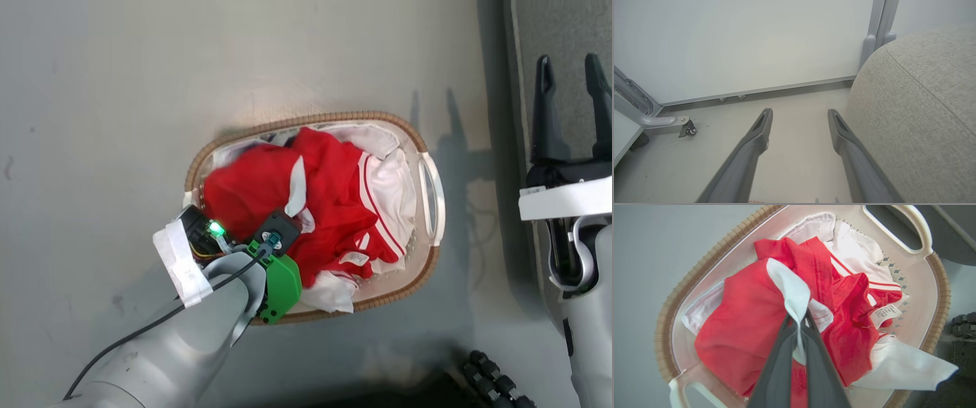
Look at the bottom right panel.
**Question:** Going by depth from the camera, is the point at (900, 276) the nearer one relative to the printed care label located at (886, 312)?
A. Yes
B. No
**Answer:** B. No

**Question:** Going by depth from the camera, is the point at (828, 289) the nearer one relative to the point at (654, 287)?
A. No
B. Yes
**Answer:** B. Yes

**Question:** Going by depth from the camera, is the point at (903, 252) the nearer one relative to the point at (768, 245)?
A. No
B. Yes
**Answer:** A. No

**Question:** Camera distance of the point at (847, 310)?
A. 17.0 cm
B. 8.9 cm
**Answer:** A. 17.0 cm

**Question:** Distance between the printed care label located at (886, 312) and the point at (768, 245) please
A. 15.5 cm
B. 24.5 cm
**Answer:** A. 15.5 cm

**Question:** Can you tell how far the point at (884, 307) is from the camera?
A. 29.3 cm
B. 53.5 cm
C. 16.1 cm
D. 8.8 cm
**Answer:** C. 16.1 cm

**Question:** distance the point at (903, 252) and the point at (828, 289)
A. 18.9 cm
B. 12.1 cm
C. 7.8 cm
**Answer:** B. 12.1 cm

